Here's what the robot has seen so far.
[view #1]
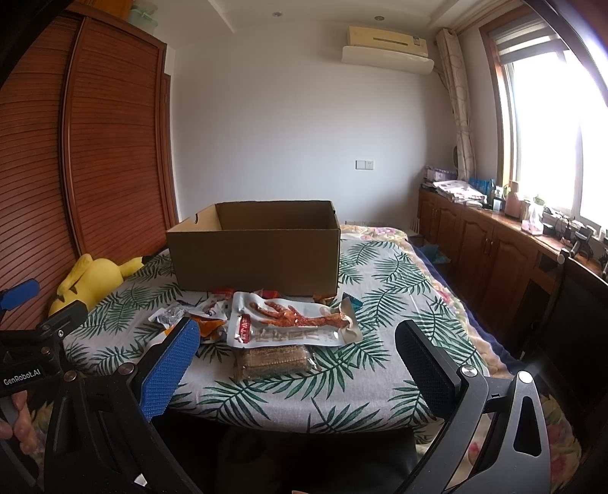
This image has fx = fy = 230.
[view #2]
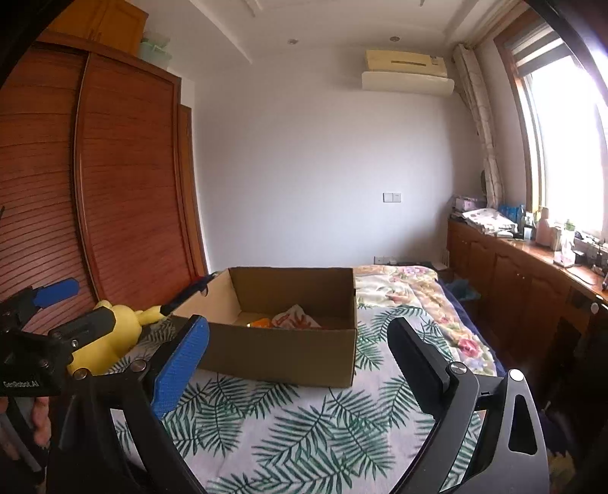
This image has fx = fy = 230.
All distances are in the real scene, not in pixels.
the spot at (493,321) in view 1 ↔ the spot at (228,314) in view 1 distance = 151cm
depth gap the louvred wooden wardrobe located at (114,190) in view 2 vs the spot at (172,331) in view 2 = 28cm
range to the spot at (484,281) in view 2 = 132cm
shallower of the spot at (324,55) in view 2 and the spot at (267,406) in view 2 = The spot at (267,406) in view 2
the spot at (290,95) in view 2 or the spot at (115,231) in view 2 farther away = The spot at (290,95) in view 2
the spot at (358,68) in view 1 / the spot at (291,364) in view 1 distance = 248cm
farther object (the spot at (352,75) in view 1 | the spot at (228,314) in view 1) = The spot at (352,75) in view 1
